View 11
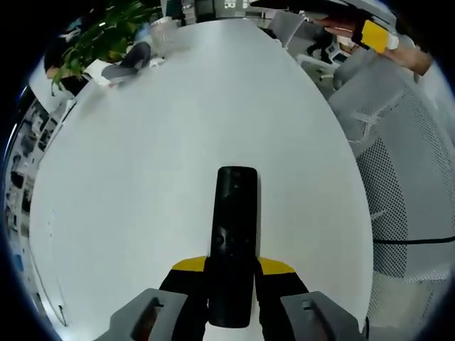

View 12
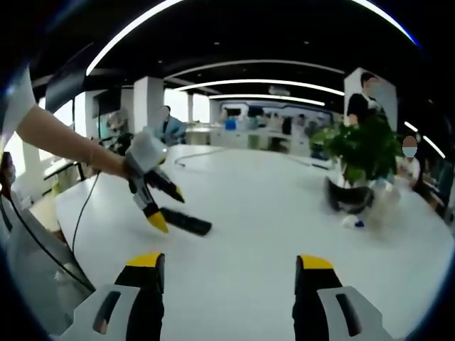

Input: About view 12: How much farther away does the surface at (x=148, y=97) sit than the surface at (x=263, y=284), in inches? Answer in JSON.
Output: {"estimate_in": 109.9}
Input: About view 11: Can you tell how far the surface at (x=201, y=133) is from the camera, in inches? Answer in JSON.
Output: {"estimate_in": 6.8}
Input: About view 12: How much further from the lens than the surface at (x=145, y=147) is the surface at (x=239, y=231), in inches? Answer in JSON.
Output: {"estimate_in": 2.6}
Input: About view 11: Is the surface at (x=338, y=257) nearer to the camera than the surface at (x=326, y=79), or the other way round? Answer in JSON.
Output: {"estimate": "surface at (x=338, y=257)"}
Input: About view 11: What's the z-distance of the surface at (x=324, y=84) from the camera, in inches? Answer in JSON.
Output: {"estimate_in": 54.1}
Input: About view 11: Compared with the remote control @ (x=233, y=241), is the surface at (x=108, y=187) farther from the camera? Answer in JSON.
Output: {"estimate": true}
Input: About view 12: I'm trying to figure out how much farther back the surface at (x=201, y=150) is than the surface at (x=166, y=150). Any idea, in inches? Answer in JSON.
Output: {"estimate_in": 31.5}
